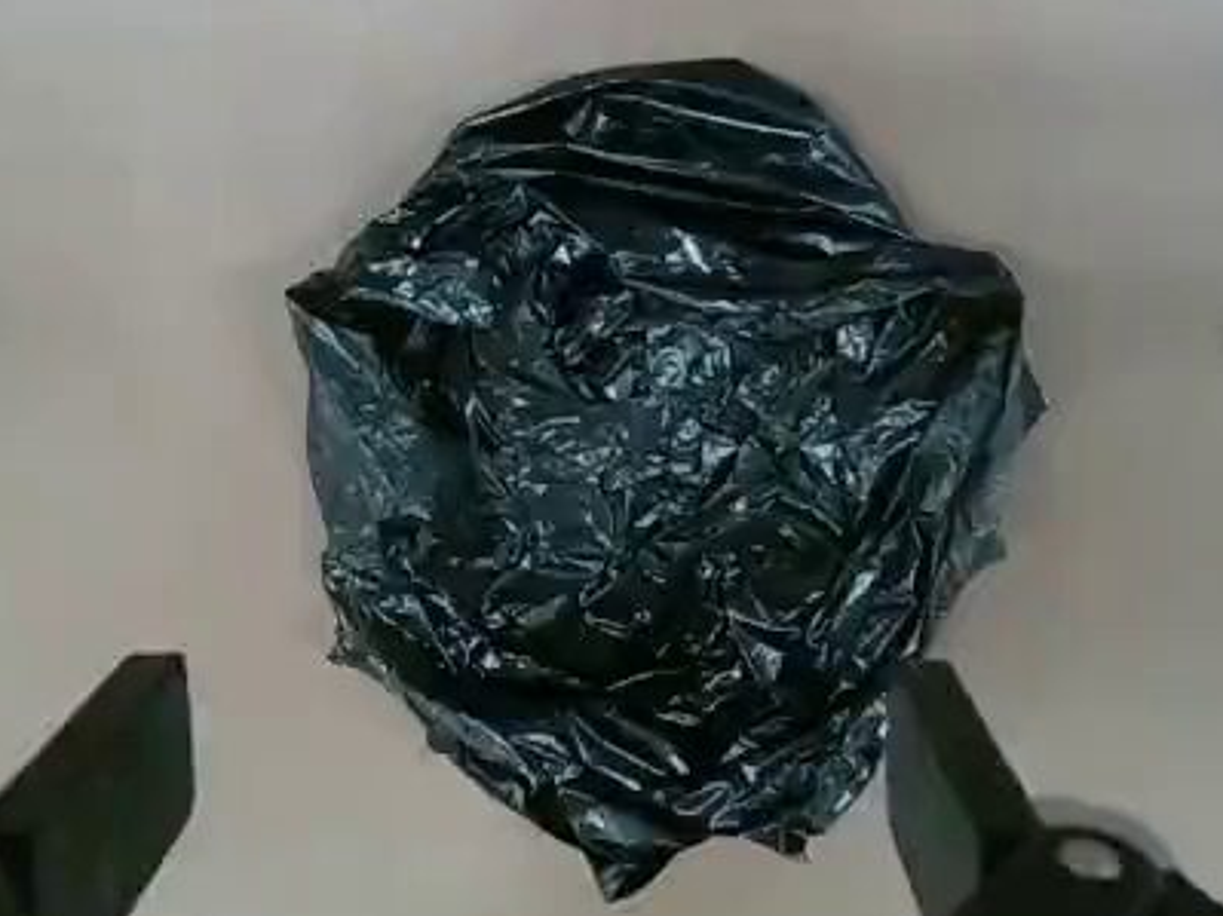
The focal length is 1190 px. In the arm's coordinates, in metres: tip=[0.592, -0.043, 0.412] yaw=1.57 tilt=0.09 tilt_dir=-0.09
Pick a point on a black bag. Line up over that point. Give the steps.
Black bag: at (663, 454)
Going straight down, the gripper lands at: (611, 225)
Gap right in the image ≈ 0.023 m
Gap up in the image ≈ -0.118 m
Image right, in the arm's axes = (cos(yaw), sin(yaw)) = (cos(1.57), sin(1.57)) = (0.001, 1.000)
Image up, in the arm's axes = (-sin(yaw), cos(yaw)) = (-1.000, 0.001)
Move = gap right * image right + gap up * image up = 0.023 * (0.001, 1.000) + (-0.118) * (-1.000, 0.001) = (0.118, 0.023) m
New position = tip + move = (0.592, -0.043) + (0.118, 0.023) = (0.710, -0.020) m
Length of the move = sqrt(0.118^2 + 0.023^2) = 0.120 m
Lined up before moving (within 0.02 m)? 0.120 >= 0.02, so no
